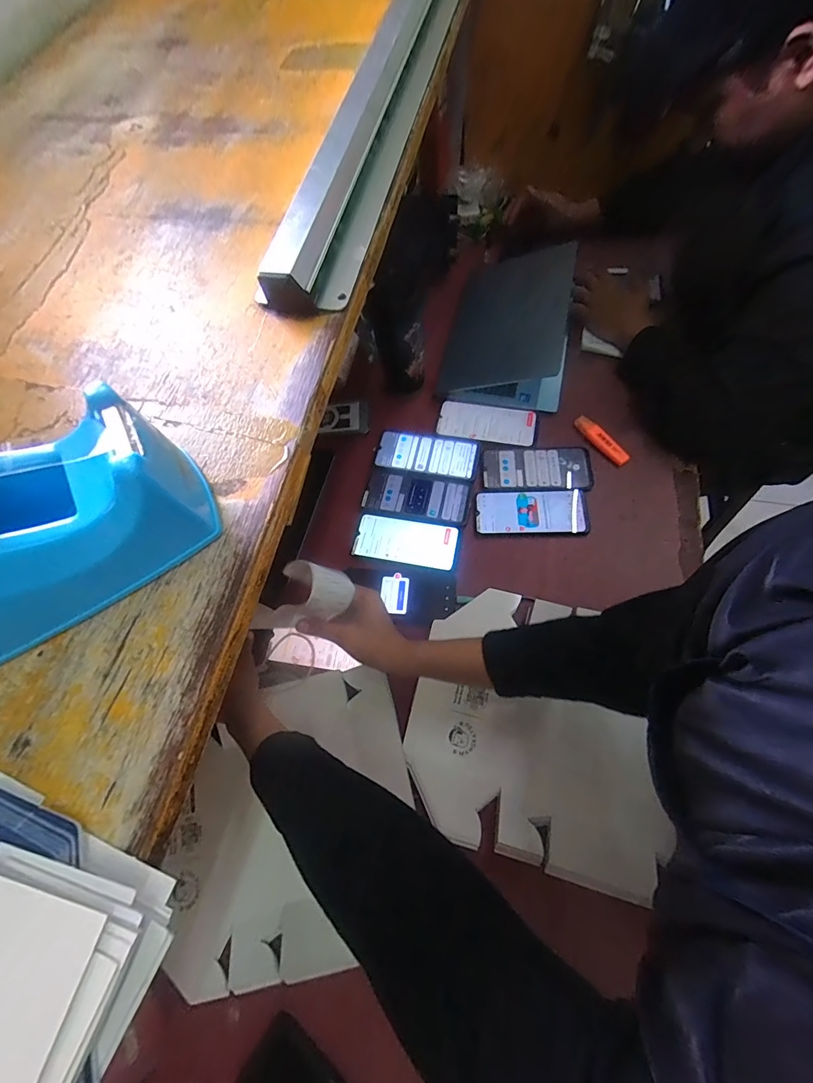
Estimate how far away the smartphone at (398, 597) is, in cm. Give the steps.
Edge pixels: (345, 573), (456, 581)
Physical span across the line of sight ≈ 15.9 cm
Apparent span = √((456 - 345)² + (581 - 573)²) = 111 px
Focal length ≈ 420 px
Depth = focal length × physical span / apparent span = 420 × 15.9 / 111 = 60.2 cm
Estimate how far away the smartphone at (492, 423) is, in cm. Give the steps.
Edge pixels: (438, 418), (535, 430)
Physical span across the line of sight ≈ 16.5 cm
Apparent span = √((535 - 438)² + (430 - 418)²) = 98 px
Depth = focal length × physical span / apparent span = 420 × 16.5 / 98 = 70.7 cm
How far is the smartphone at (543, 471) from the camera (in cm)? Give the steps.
Edge pixels: (481, 469), (591, 469)
Physical span across the line of sight ≈ 17.4 cm
Apparent span = 591 - 481 = 110 px
Depth = focal length × physical span / apparent span = 420 × 17.4 / 110 = 66.4 cm
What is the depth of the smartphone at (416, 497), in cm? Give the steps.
Edge pixels: (365, 489), (470, 506)
Physical span across the line of sight ≈ 16.8 cm
Apparent span = √((470 - 365)² + (506 - 489)²) = 106 px
Depth = focal length × physical span / apparent span = 420 × 16.8 / 106 = 66.6 cm
